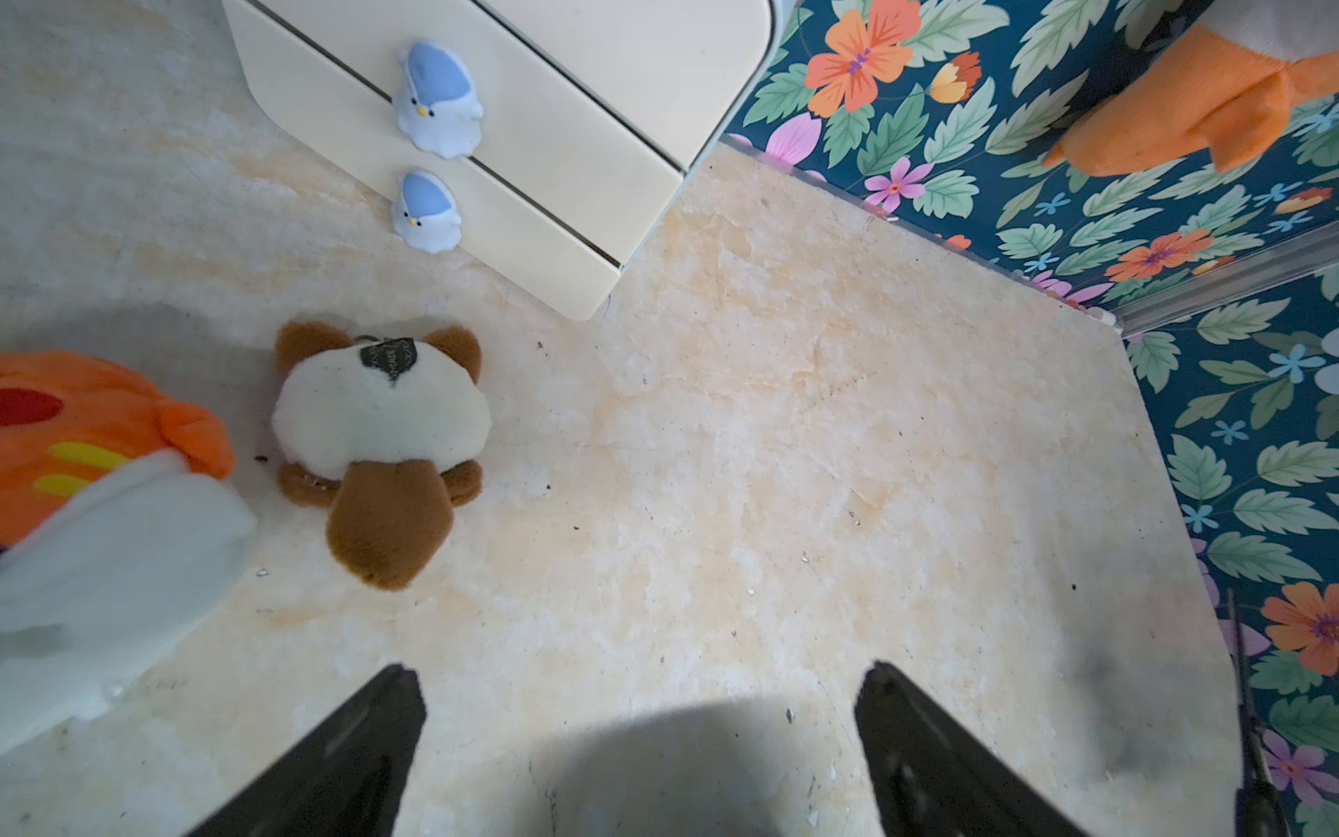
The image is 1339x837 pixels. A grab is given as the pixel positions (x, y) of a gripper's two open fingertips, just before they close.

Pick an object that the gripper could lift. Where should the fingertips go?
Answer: [[253, 467], [503, 440]]

